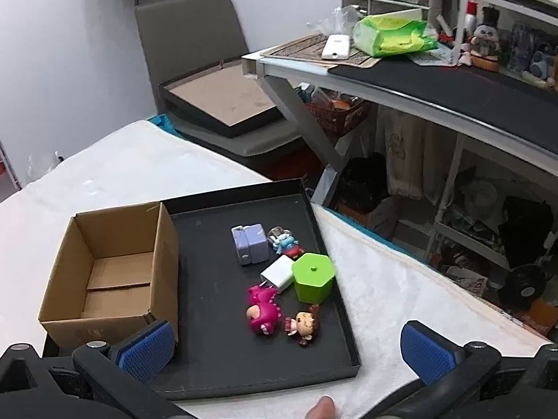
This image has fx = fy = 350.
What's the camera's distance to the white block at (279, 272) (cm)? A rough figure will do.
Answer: I'd say 45 cm.
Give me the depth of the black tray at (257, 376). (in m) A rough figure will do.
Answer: About 0.37 m.
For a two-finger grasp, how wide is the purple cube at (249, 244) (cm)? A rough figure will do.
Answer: Approximately 4 cm.
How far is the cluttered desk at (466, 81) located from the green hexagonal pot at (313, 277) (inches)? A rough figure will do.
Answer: The distance is about 14 in.
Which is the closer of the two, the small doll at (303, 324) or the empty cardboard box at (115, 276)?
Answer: The small doll is closer to the camera.
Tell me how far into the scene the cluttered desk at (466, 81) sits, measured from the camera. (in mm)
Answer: 432 mm, roughly.
